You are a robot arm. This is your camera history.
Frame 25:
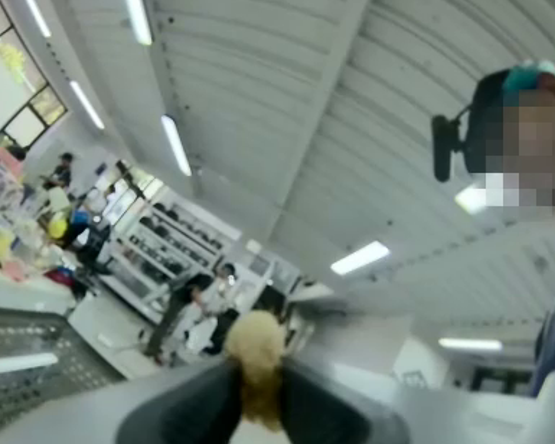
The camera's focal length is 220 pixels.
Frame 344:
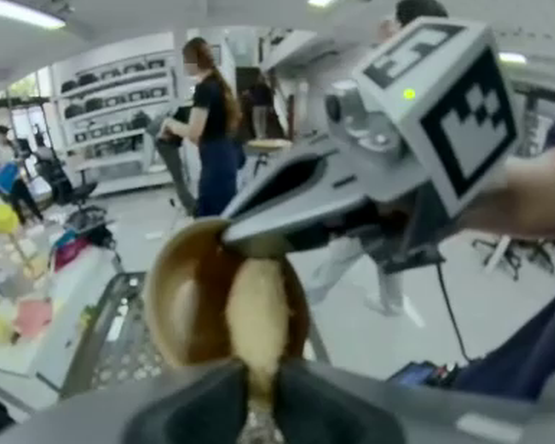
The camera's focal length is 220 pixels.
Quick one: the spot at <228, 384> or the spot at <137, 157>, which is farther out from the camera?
the spot at <137, 157>
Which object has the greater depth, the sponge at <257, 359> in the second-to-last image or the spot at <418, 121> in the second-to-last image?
the spot at <418, 121> in the second-to-last image
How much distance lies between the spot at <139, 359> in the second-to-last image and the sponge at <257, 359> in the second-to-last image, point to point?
around 8.6 feet
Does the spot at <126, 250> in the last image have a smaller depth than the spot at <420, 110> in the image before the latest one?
no
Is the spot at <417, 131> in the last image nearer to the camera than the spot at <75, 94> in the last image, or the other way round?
the spot at <417, 131> in the last image
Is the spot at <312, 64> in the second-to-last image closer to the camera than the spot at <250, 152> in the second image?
yes
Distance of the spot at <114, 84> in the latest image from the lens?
around 7.7 feet
